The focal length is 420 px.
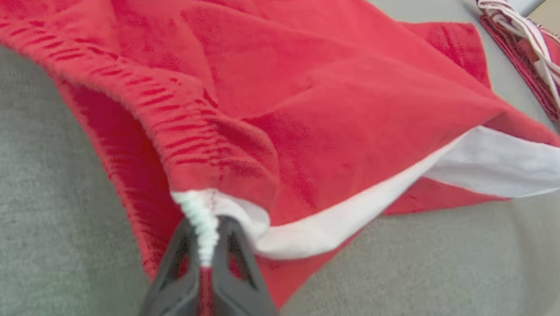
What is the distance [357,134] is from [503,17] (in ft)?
1.148

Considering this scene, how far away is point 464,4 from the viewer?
45.3cm

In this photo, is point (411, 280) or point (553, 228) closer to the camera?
point (411, 280)

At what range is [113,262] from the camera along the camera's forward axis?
11.9cm

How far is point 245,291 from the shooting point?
7.6 centimetres

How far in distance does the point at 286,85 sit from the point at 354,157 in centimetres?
4.1

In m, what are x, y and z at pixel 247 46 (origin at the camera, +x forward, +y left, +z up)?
(0.180, 0.015, 0.047)

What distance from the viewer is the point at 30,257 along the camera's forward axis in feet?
0.342

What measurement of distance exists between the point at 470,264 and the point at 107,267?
193 mm

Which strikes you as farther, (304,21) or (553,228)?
(553,228)

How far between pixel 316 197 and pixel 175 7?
0.095 meters

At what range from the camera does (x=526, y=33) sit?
0.428 meters

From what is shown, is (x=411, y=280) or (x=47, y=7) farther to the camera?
(x=411, y=280)

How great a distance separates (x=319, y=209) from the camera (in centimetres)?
15.3

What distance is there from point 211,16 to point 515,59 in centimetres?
36.6

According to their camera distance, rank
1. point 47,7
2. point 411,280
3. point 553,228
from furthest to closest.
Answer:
point 553,228, point 411,280, point 47,7

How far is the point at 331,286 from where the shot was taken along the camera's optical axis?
0.549ft

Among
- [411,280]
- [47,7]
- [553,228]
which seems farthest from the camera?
[553,228]

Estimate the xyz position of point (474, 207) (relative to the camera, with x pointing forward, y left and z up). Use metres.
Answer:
(0.265, -0.112, -0.030)

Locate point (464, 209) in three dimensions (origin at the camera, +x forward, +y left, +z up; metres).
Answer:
(0.257, -0.103, -0.030)

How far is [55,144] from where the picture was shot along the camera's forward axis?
0.125 metres

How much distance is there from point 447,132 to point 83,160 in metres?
0.152

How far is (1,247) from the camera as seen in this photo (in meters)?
0.101
